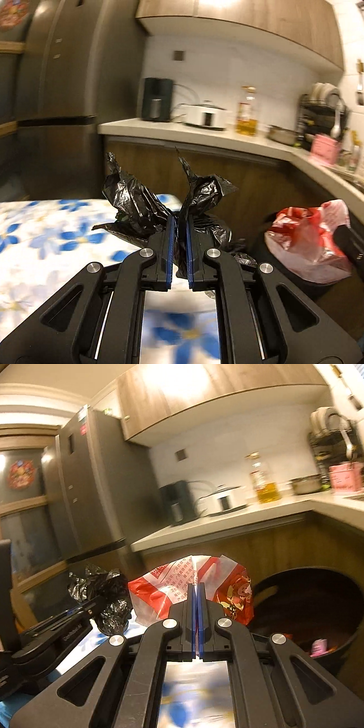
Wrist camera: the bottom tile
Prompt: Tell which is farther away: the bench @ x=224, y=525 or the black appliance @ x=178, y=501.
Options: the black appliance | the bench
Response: the black appliance

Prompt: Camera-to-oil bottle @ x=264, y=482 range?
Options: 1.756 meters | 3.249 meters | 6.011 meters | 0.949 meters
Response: 0.949 meters

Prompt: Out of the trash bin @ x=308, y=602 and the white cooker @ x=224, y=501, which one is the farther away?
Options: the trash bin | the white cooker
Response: the white cooker

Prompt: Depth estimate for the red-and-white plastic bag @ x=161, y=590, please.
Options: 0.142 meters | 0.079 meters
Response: 0.142 meters

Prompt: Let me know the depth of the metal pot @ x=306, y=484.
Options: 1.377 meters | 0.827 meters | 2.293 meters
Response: 0.827 meters

